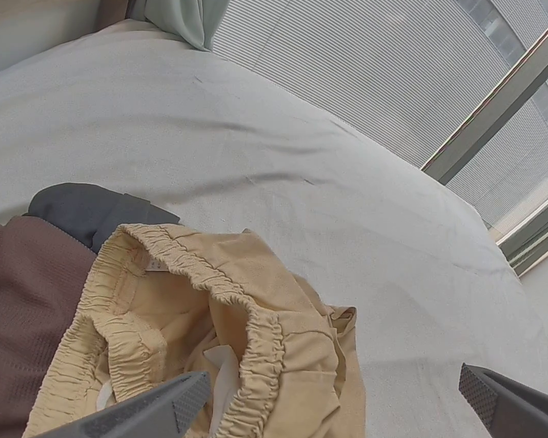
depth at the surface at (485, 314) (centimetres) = 53.2
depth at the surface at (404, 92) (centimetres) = 111.0
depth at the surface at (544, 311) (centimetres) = 122.0
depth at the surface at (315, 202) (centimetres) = 51.2
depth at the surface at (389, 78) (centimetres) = 107.4
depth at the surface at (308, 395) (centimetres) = 13.9
